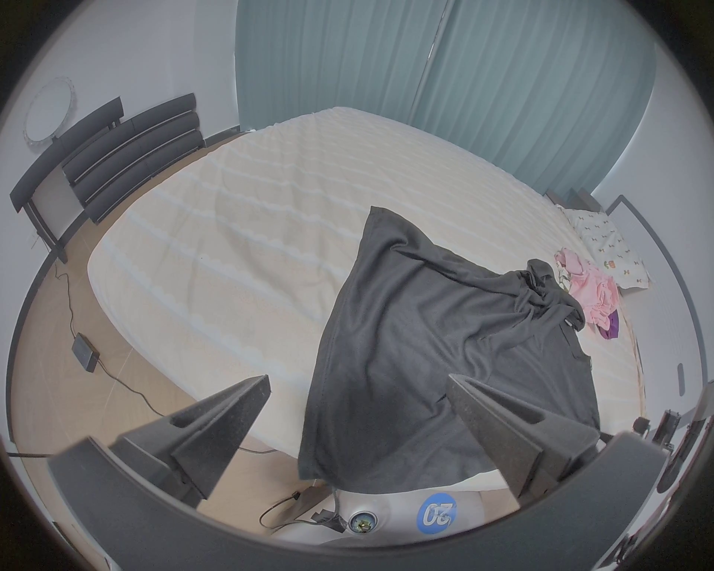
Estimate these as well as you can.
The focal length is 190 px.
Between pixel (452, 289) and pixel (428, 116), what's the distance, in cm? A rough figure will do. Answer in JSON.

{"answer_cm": 151}

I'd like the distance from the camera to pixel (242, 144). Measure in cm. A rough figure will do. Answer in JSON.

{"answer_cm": 43}

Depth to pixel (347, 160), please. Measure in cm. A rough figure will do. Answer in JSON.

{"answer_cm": 47}

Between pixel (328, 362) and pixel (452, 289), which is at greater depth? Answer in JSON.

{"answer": "pixel (452, 289)"}

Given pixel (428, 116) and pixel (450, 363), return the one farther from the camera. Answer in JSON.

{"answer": "pixel (428, 116)"}

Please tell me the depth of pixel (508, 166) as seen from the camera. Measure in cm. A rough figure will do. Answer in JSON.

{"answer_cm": 110}

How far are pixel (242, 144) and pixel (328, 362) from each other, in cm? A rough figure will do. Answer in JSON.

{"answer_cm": 62}

